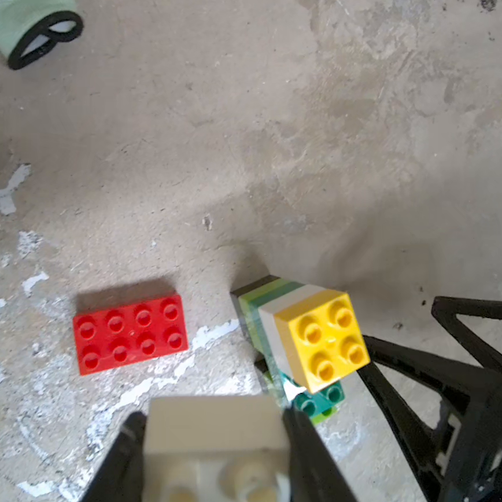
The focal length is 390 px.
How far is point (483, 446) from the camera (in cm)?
15.5
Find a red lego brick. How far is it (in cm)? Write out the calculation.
Pixel: (134, 332)
Opposite edges: (76, 346), (185, 322)
Size in the image = sqrt((185 - 76)^2 + (346 - 322)^2) = 112 px
True size: about 6.3 cm
Depth = focal length * true size / size in the image = 390 * 6.3 / 112 = 21.9 cm
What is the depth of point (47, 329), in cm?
23.6
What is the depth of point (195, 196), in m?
0.261
